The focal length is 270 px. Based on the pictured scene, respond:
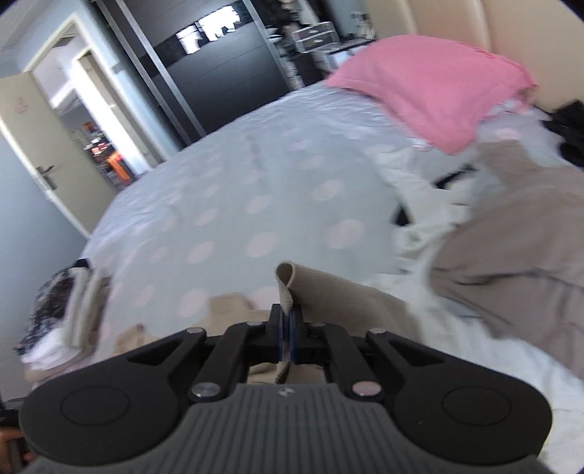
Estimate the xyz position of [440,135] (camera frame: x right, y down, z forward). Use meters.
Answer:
(0.355, -0.258, 0.536)

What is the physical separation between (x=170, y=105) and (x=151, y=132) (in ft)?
0.99

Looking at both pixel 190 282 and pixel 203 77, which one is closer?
pixel 190 282

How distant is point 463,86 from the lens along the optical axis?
0.49m

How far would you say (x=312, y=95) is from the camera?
1.17 metres

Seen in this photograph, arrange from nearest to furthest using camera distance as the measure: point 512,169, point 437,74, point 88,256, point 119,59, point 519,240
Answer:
1. point 519,240
2. point 512,169
3. point 437,74
4. point 88,256
5. point 119,59

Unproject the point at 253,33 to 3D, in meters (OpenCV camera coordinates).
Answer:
(-0.294, -1.736, 1.730)

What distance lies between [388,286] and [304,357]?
0.976ft

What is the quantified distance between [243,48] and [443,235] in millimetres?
2271

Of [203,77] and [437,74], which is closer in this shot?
[437,74]

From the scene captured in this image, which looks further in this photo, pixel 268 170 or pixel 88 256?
pixel 88 256

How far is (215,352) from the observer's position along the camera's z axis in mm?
74

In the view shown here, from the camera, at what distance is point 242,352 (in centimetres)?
7.8

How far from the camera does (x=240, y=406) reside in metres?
0.05

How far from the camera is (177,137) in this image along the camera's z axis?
2255 mm

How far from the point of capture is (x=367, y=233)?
0.46 m

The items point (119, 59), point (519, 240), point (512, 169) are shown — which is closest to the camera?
point (519, 240)

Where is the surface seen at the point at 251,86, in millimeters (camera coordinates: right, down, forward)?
(-326, -1361, 2039)

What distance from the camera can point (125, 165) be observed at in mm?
3341

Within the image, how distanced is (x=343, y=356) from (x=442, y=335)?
0.26m

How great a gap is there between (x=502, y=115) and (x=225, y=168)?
91.8 cm

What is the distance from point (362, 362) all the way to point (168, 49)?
2.56m

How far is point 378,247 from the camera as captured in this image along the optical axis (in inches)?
17.02
